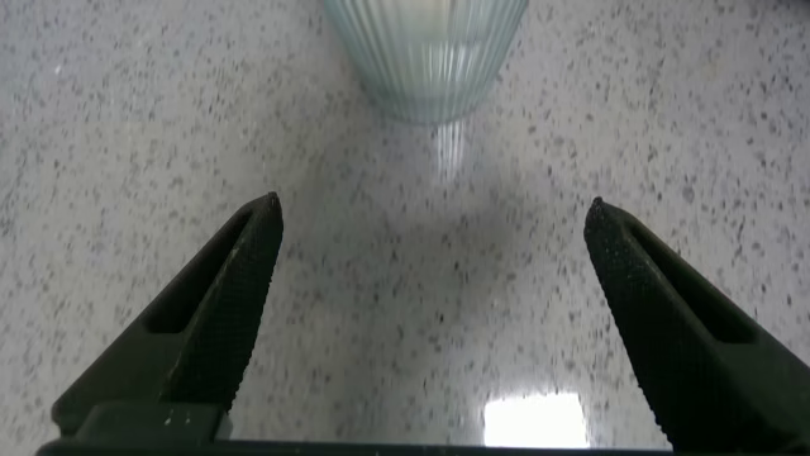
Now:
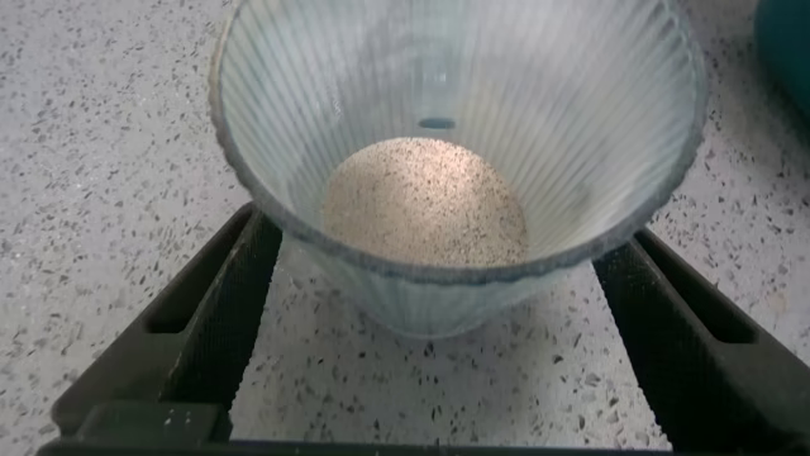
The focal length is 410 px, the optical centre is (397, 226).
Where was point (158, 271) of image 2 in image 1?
[221, 101]
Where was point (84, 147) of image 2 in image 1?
[133, 9]
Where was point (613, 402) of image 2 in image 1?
[573, 155]
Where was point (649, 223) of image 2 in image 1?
[612, 17]
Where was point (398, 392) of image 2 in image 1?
[413, 164]
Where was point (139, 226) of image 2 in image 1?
[197, 68]
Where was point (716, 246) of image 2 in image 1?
[666, 30]
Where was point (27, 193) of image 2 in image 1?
[101, 53]
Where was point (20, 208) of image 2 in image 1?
[100, 66]
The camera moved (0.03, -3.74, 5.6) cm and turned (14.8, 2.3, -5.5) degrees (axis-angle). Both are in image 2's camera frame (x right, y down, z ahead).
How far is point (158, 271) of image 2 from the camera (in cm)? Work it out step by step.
Same point in image 1: (221, 101)
Lens distortion: small
Corrected for the turn = (221, 101) rotated by (-14.8, -2.3, 5.5) degrees = (218, 193)
Parallax in y = 193 - 271 = -78 px
Pixels from centre = 193 - 226 = -33 px
Depth = (focal length · move down - pixels from centre · move ahead) / parallax = (410 · (-3.74) - (-33) · 5.6) / (-78) = (-1533.4 - (-184.8)) / (-78) = -1348.6 / (-78) = 17.3 cm
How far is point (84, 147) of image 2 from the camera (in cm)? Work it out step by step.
Same point in image 1: (133, 9)
Lens distortion: small
Corrected for the turn = (133, 9) rotated by (-14.8, -2.3, 5.5) degrees = (153, 105)
Parallax in x = 153 - 84 = 69 px
Pixels from centre = 153 - 397 = -244 px
Depth = (focal length · move right - pixels from centre · move ahead) / parallax = (410 · 0.03 - (-244) · 5.6) / 69 = (12.3 - (-1366.4)) / 69 = 1378.7 / 69 = 20.0 cm
